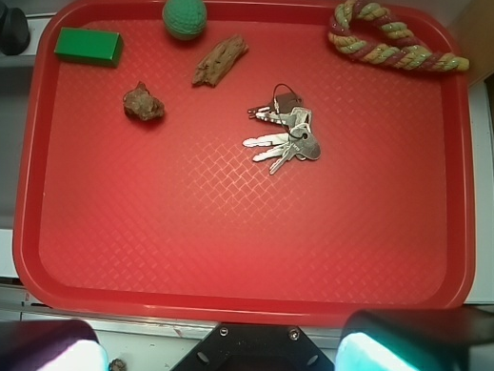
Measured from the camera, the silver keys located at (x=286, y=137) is 28 cm away.
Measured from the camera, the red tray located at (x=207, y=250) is 28 cm away.
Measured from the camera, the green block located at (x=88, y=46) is 29 cm away.
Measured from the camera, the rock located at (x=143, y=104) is 27 cm away.
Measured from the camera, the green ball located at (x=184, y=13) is 27 cm away.
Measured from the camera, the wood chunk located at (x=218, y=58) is 28 cm away.
